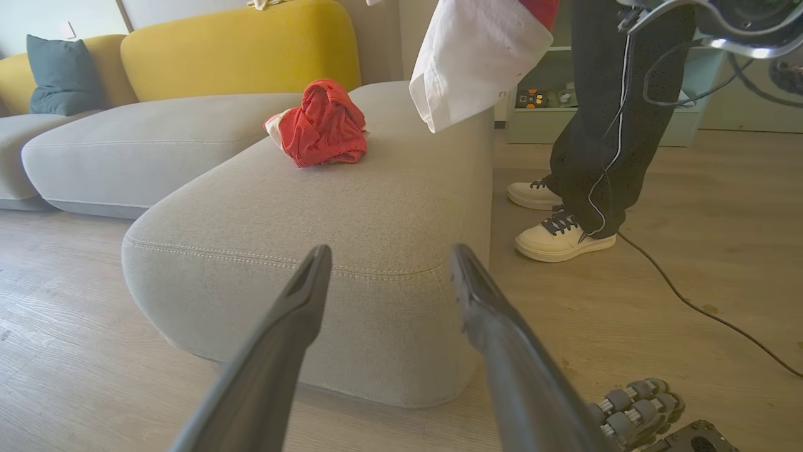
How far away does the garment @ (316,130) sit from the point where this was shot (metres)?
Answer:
0.473 metres
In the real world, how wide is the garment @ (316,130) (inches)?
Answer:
4.9 inches
